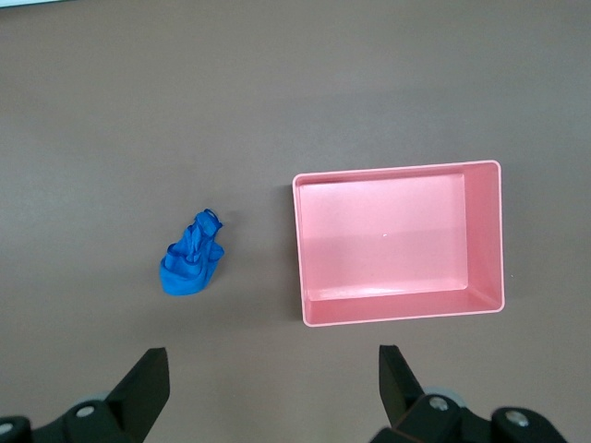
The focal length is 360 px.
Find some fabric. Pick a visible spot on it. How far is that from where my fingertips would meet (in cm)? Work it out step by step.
Where the fingertips would meet: pixel (274, 352), depth ≈ 16.4 cm
Fabric: pixel (189, 262), depth ≈ 62.1 cm
Forward = object depth - fingertip depth = 62.1 - 16.4 = 45.7 cm
Right of the fingertips ≈ -17.7 cm
Down from the fingertips ≈ 0.9 cm
Distance = √(forward² + right² + down²) = √(45.7² + (-17.7)² + 0.9²) = 49.0 cm
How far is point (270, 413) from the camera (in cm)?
67.8
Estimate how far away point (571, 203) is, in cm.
63.9
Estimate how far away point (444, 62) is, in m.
0.620
